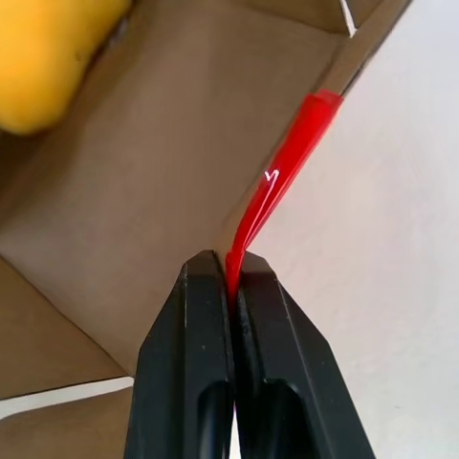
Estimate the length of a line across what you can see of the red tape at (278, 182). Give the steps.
Actual size ~ 4.0 cm
Endpoints: (226, 280), (328, 91)
Apparent size = sqrt((328 - 226)**2 + (280 - 91)**2) = 215 px
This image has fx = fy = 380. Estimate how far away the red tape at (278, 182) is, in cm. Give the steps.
Depth = focal length * actual size / apparent size = 380 * 4.0 / 215 = 7.1 cm
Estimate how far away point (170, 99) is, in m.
0.158
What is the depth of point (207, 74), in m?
0.156
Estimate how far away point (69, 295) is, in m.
0.150
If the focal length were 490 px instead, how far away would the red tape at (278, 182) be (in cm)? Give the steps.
Depth = focal length * actual size / apparent size = 490 * 4.0 / 215 = 9.1 cm
